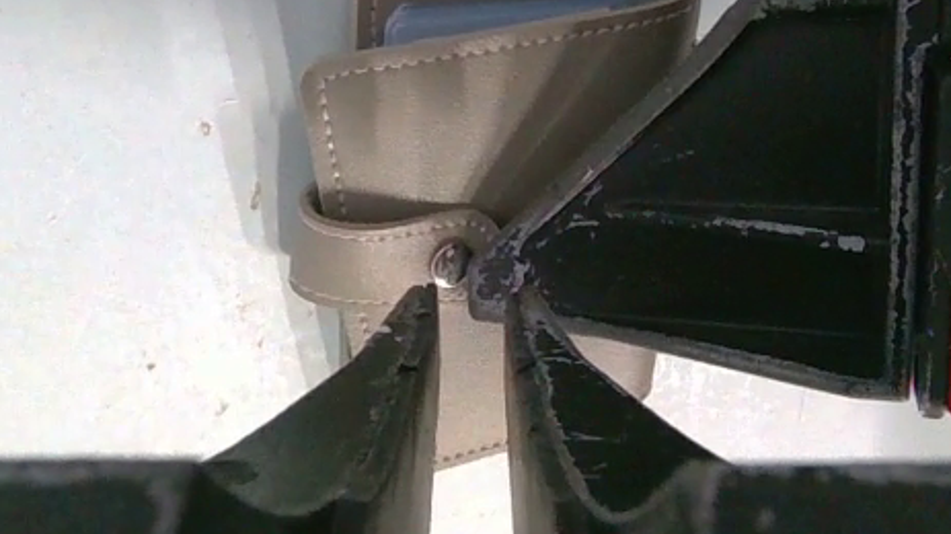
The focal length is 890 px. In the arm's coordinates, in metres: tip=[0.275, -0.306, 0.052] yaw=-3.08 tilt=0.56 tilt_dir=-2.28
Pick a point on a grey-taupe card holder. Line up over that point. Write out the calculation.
Grey-taupe card holder: pixel (512, 50)
Where the gripper would land: (412, 233)
Offset right in the image ≈ 0.019 m
Offset up in the image ≈ 0.036 m
Image right, in the arm's axes = (cos(yaw), sin(yaw)) = (cos(-3.08), sin(-3.08)) = (-0.998, -0.062)
Image up, in the arm's axes = (-sin(yaw), cos(yaw)) = (0.062, -0.998)
Move = offset right × image right + offset up × image up = 0.019 × (-0.998, -0.062) + 0.036 × (0.062, -0.998) = (-0.017, -0.037) m
Goal = tip + move = (0.275, -0.306) + (-0.017, -0.037) = (0.258, -0.343) m
Distance to move = √((-0.017)² + (-0.037)²) = 0.041 m
Lined up to begin with (within 0.02 m)? 0.041 ≥ 0.02, so no
